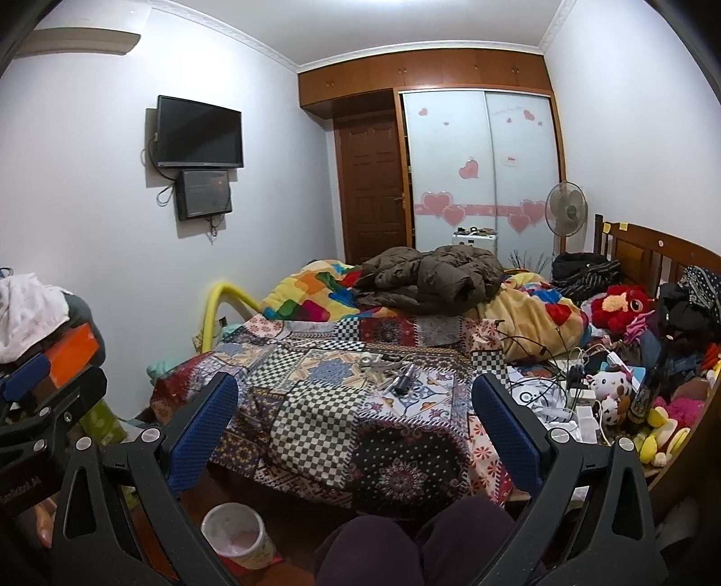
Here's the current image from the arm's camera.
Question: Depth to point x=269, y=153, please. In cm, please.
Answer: 204.8 centimeters

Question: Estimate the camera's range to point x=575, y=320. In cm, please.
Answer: 76.0 centimeters

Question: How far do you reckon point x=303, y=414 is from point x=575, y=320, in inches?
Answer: 37.4 inches

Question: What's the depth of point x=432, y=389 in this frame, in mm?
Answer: 635 millimeters

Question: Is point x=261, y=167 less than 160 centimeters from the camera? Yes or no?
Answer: no

